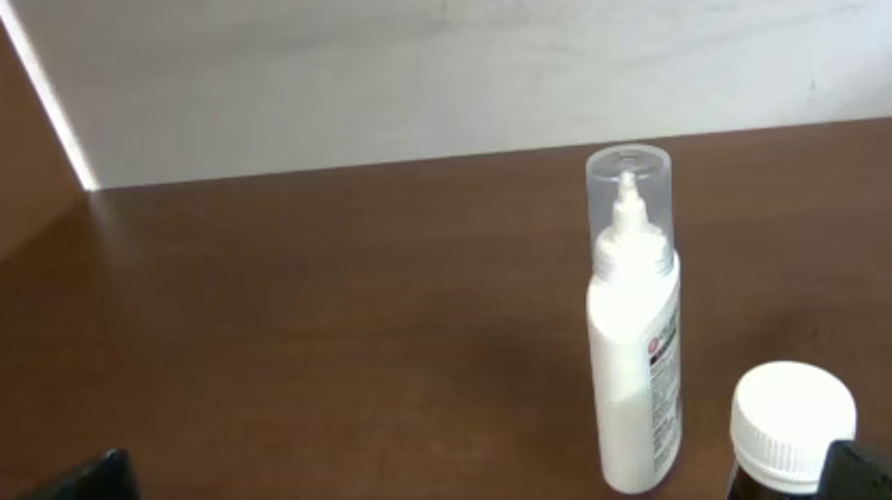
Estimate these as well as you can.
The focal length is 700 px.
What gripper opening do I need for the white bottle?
33 millimetres.
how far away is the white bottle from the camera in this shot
245 millimetres.
